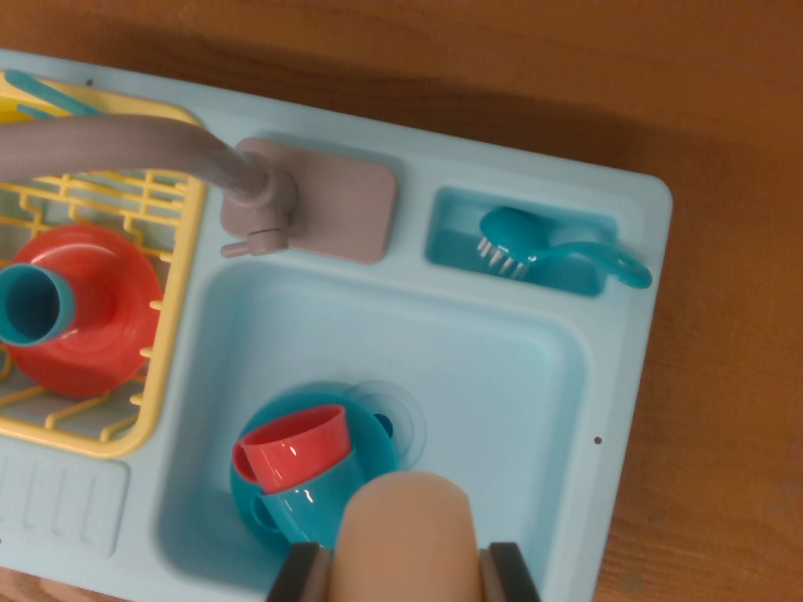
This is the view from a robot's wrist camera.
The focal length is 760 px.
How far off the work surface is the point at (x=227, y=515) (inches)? It's 1.6 in up.
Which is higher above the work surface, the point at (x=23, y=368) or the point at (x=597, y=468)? The point at (x=597, y=468) is higher.
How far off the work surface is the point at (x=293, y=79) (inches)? It's 0.0 in up.
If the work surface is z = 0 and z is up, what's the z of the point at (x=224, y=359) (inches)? It's 2.2 in up.
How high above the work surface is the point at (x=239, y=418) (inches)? It's 1.5 in up.
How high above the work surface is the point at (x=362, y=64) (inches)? Its height is 0.0 in.
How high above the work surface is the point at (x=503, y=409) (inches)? It's 1.4 in up.
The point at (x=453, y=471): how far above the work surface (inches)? It's 1.4 in up.
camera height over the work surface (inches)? It's 19.2 in up.
